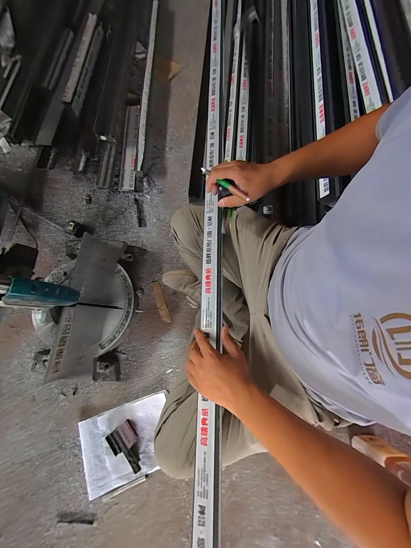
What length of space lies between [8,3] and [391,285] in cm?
192.1

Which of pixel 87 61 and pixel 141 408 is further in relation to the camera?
pixel 87 61

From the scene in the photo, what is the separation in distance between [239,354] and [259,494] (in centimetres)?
58.6

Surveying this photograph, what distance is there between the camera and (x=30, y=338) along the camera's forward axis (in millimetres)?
762

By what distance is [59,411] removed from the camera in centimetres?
70.6

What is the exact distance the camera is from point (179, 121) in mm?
1011

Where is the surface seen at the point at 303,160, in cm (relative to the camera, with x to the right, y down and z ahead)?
(19.5, -22.7, 42.8)

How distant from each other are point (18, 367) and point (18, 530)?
1.484ft

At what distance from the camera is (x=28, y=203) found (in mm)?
895

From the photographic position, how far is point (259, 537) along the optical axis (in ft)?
2.060

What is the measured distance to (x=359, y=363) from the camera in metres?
0.222

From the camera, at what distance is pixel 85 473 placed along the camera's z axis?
0.652 metres

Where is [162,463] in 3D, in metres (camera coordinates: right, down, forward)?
(-0.092, 0.402, 0.456)

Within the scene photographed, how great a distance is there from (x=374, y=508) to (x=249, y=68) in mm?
1330

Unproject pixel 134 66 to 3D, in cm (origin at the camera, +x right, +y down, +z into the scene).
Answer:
(-35.9, -104.0, 107.9)

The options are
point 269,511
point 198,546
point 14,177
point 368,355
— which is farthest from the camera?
point 14,177

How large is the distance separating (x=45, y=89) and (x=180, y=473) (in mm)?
1505

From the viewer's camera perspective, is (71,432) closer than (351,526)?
No

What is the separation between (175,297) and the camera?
0.801 meters

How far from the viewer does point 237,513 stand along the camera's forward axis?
0.641m

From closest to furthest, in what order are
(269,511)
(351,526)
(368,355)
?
(368,355) → (351,526) → (269,511)

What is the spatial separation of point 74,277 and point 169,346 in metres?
0.390

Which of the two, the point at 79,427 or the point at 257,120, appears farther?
the point at 257,120
